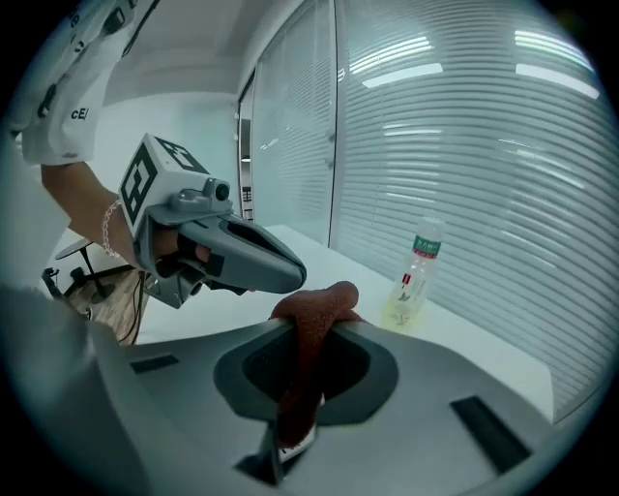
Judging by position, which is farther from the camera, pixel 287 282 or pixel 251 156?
pixel 251 156

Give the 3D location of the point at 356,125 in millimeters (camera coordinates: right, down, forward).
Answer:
(147, -387, 380)

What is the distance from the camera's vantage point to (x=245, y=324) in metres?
0.24

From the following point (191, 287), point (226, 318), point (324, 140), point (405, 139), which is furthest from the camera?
point (324, 140)

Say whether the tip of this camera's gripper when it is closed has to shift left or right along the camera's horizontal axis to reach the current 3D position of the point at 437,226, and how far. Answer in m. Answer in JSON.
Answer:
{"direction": "right", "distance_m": 0.185}

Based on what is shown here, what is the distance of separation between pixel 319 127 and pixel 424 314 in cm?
70.8

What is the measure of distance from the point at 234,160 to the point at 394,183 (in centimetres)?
222.9

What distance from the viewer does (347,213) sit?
1.685ft

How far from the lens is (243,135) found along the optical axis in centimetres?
170.0

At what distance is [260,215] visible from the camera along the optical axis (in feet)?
4.00

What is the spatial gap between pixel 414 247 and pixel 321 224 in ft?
1.45

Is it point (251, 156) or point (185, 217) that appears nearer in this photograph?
point (185, 217)

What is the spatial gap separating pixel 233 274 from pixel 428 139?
46.0 centimetres

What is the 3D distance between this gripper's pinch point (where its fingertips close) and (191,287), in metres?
0.11

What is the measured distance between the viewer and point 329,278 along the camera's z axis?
39.3cm

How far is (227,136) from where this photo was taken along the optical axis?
160.8cm

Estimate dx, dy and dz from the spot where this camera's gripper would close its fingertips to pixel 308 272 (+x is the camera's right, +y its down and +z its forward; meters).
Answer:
(0.000, 0.024, 0.310)

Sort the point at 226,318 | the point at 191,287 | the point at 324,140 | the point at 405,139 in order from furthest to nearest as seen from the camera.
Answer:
the point at 324,140
the point at 405,139
the point at 226,318
the point at 191,287

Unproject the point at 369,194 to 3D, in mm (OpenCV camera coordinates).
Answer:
(187, -162, 426)

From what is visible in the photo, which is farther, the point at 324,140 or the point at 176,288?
the point at 324,140

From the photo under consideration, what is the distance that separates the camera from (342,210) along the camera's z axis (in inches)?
20.77

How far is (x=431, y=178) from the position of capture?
0.892 ft

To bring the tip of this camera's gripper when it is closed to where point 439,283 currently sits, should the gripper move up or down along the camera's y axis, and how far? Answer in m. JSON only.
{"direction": "down", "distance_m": 0.044}

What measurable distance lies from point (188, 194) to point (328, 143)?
494 millimetres

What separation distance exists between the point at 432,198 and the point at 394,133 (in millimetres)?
202

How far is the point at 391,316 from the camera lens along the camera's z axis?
0.24 metres

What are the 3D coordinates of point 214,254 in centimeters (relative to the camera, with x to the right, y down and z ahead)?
(-7.0, 0.6, 9.5)
